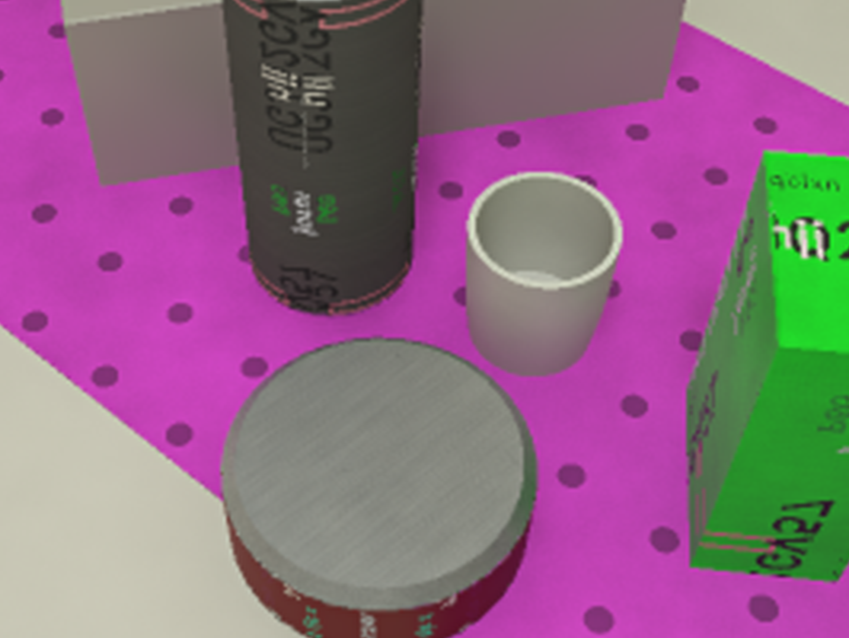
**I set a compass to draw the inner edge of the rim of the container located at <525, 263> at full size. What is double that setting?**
40 mm

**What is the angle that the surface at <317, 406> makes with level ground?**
0 degrees

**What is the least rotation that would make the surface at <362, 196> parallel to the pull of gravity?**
0 degrees

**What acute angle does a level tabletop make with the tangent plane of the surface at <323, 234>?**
90 degrees

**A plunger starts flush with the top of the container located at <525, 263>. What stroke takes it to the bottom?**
42 mm

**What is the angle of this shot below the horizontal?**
53 degrees

